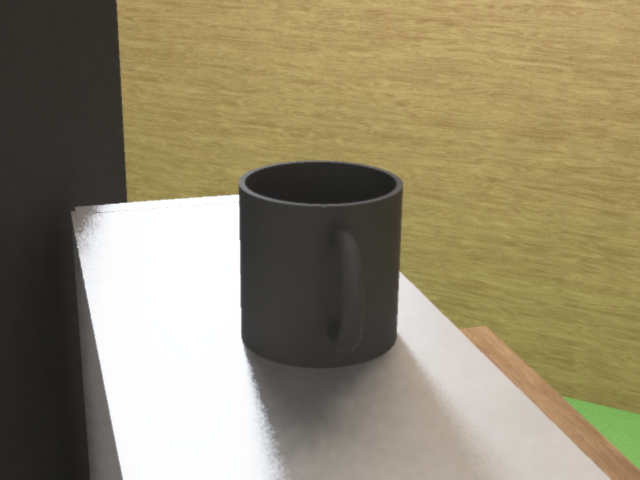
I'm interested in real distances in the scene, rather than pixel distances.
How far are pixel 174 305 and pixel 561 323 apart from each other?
2593 millimetres

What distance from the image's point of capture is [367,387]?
466 millimetres

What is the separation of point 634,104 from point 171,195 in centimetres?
163.8

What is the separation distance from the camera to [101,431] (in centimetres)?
53.5

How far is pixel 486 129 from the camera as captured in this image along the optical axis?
2944 mm

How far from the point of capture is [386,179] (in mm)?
512

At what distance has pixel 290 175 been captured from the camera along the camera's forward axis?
52.9cm

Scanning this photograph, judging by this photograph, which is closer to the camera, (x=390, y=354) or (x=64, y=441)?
(x=390, y=354)

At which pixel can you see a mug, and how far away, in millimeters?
(307, 262), 466 millimeters

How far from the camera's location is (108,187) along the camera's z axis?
31.49 inches

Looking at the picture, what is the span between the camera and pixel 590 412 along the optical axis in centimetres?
298.3

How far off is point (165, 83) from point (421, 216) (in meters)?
1.017

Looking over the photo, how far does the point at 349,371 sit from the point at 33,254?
0.989 ft

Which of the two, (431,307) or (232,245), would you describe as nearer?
(431,307)

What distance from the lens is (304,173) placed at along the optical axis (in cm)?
53.1

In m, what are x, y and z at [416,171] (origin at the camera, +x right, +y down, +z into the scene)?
(0.298, -0.211, 3.091)

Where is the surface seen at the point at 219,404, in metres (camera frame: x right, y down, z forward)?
(-0.045, 0.074, 0.449)

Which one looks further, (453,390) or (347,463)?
(453,390)
